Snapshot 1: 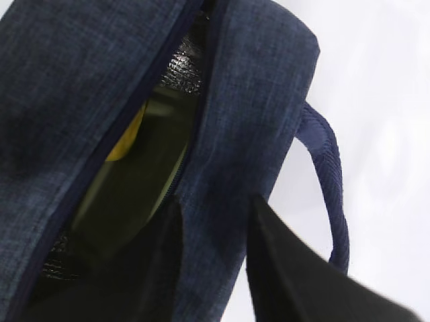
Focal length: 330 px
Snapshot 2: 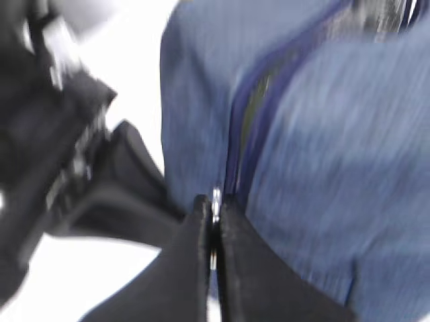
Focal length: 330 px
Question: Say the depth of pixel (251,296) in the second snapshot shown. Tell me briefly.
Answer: Somewhere near 6.3cm.

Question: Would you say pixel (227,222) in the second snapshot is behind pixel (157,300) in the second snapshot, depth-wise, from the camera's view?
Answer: Yes.

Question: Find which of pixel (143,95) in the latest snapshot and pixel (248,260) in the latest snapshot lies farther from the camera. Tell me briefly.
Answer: Pixel (143,95) in the latest snapshot, by depth.

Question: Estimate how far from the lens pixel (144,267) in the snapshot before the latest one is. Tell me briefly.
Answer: 7.4cm or so.

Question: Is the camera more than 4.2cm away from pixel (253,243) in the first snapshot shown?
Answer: Yes.

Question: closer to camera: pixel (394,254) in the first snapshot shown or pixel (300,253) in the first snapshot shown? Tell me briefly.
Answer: Should be pixel (300,253) in the first snapshot shown.

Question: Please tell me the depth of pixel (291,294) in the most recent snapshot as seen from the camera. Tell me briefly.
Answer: Maybe 6.4cm.

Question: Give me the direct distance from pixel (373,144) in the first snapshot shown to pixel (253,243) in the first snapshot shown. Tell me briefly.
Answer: About 30.4cm apart.

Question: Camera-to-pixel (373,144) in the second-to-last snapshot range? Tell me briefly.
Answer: Estimated at 35.8cm.

